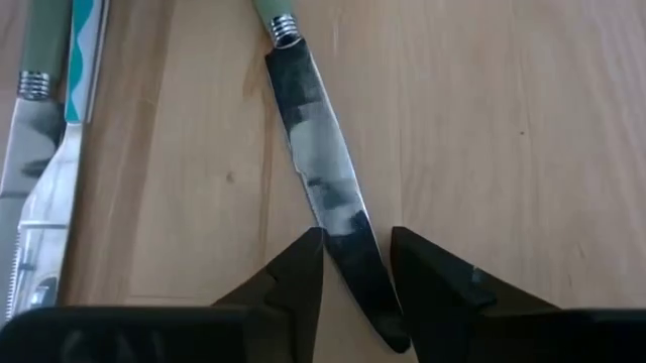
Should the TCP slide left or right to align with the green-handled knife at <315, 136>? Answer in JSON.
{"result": "left"}
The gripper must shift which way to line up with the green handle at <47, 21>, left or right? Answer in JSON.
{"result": "left"}
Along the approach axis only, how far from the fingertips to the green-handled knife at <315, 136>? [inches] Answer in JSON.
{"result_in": 0.4}
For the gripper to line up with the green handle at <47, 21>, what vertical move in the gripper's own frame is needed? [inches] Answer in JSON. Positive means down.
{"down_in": -2.7}
